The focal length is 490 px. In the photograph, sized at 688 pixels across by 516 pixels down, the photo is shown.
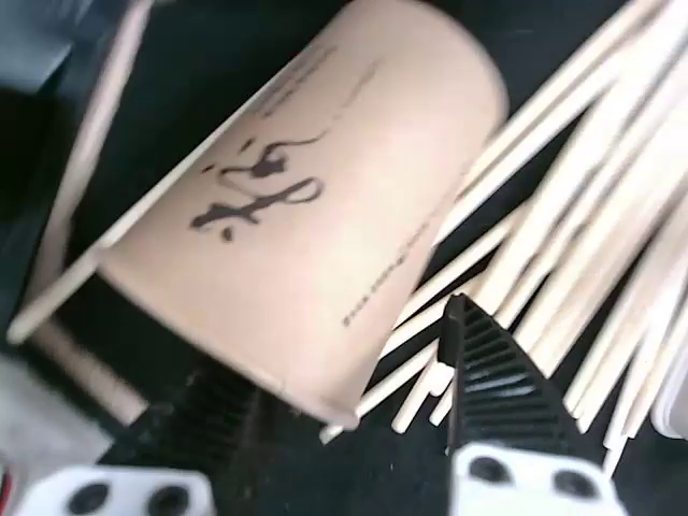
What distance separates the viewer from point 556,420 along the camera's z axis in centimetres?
8.9

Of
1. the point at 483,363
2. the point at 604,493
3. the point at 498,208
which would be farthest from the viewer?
the point at 498,208

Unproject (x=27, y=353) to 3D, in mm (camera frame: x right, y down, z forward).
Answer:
(-97, 32, 153)

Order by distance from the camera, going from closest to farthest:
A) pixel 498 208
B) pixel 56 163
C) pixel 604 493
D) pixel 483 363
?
1. pixel 604 493
2. pixel 483 363
3. pixel 56 163
4. pixel 498 208

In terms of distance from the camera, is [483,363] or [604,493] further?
[483,363]

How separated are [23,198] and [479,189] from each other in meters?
0.147

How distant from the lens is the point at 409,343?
18.7 centimetres

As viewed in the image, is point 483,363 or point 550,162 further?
point 550,162

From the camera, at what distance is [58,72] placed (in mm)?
135

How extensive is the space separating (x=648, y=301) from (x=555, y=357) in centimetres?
5.3

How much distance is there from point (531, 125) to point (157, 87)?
128 mm

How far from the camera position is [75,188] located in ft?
0.471

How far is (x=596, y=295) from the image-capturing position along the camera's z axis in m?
0.204

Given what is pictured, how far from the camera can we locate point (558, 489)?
0.075m

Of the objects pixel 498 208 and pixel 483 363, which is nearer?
pixel 483 363

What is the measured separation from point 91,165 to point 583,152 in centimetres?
17.1

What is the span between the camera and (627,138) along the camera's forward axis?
0.191 m

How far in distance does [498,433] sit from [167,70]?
126 millimetres

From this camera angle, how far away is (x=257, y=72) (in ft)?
0.485

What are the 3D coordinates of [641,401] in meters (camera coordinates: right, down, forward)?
(0.144, 0.072, 0.233)

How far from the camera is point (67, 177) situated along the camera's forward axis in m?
0.142

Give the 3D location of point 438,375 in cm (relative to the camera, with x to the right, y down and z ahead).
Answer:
(4.0, 4.9, 19.3)

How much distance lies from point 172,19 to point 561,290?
171 millimetres
